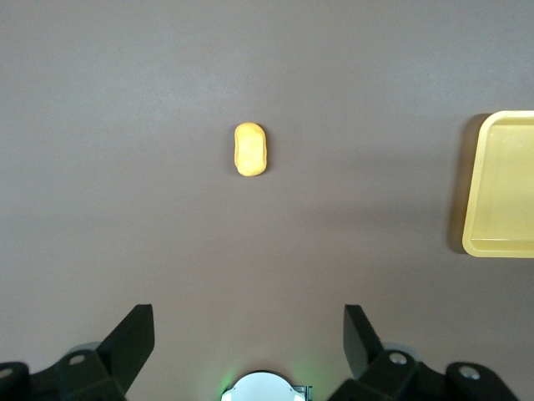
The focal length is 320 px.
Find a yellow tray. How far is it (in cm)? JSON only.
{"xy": [499, 217], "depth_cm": 59.6}
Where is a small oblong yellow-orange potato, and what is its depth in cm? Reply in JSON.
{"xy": [251, 144], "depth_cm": 54.0}
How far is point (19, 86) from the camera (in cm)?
58.2
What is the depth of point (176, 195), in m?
0.619
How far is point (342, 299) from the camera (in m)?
0.654
